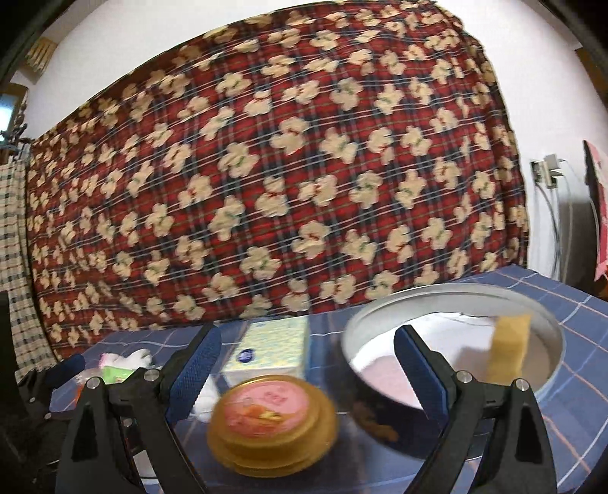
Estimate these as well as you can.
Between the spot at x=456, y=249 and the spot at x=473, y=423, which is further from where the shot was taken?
the spot at x=456, y=249
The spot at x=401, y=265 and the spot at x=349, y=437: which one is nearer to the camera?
the spot at x=349, y=437
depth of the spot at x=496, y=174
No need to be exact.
429 mm
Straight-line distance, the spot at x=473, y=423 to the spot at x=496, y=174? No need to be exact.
651 mm
